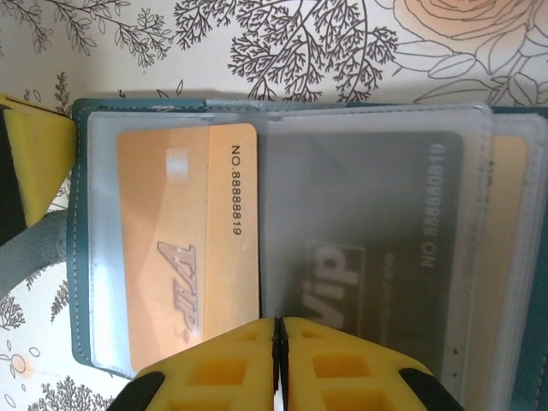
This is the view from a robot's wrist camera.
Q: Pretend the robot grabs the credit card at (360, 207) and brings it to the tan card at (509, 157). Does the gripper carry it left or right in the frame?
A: right
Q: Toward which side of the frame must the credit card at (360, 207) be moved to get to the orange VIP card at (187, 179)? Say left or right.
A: left
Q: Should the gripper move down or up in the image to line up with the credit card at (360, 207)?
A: up
